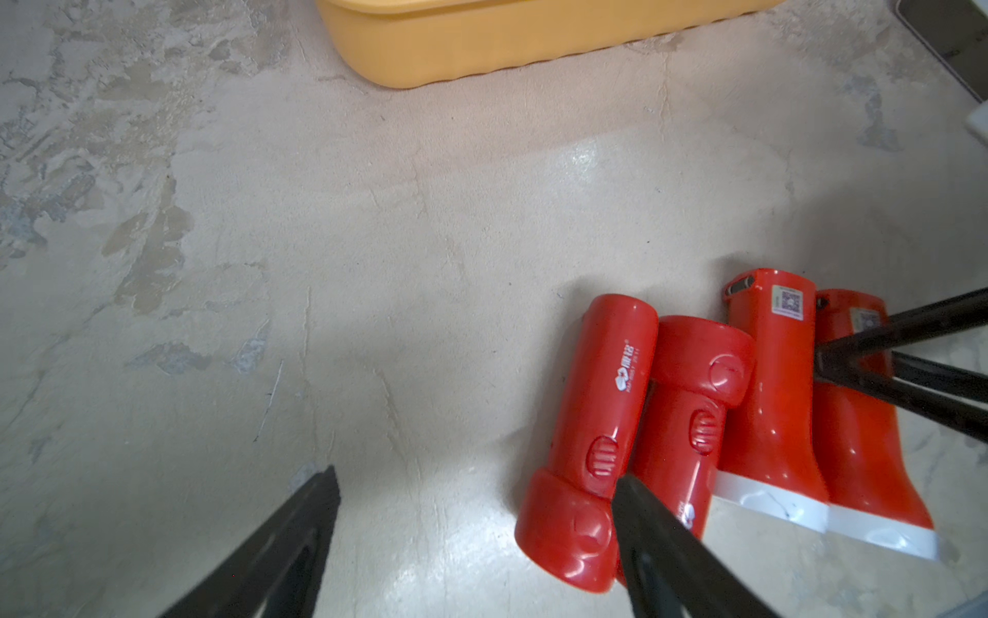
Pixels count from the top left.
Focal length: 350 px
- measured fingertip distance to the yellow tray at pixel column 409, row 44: 7 in
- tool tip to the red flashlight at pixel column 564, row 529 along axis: 1 in
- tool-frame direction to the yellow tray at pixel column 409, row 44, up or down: up
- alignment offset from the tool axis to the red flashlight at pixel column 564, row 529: 1 in to the right, 2 in down
